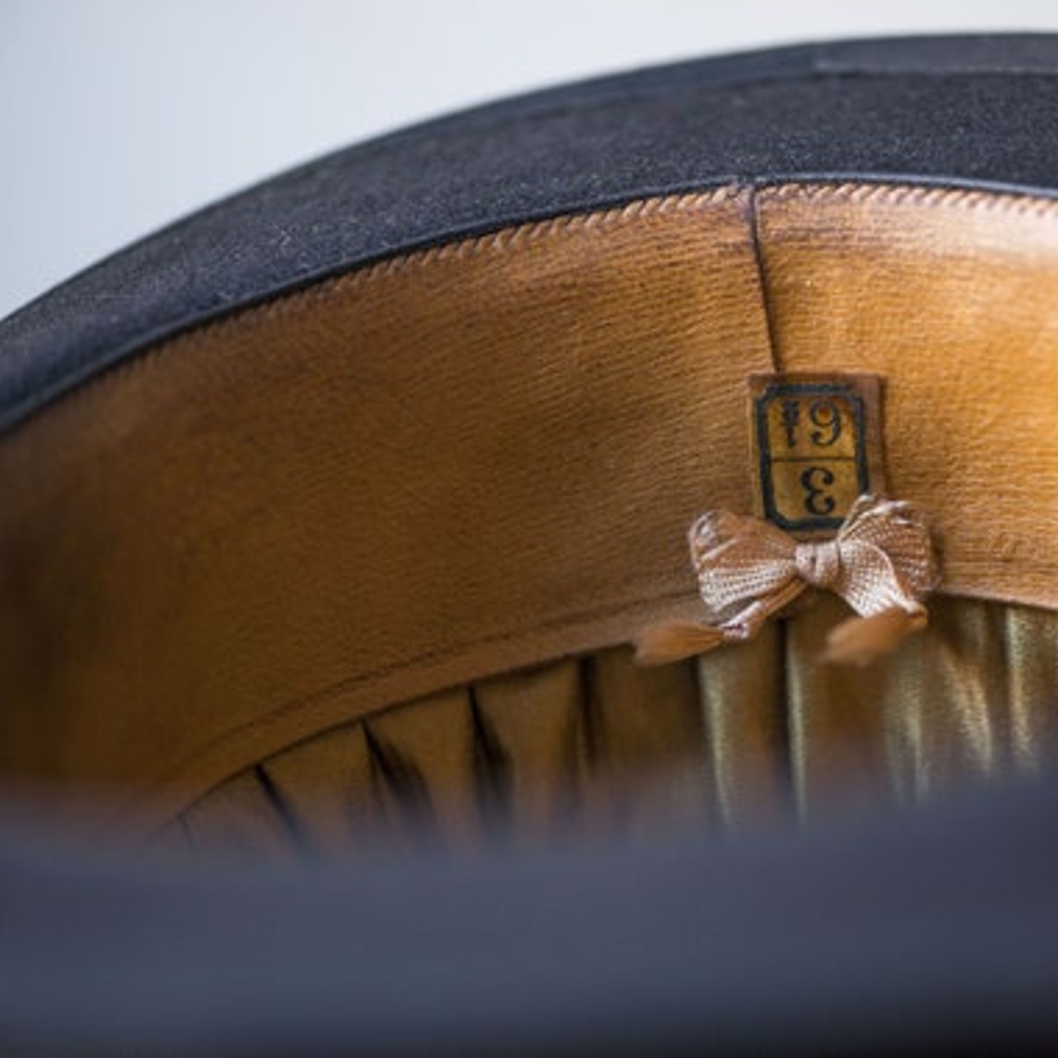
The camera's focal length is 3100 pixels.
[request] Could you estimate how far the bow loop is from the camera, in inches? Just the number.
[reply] 12.8
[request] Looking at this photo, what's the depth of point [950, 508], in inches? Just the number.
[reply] 12.8
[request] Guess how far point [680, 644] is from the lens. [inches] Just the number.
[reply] 12.8
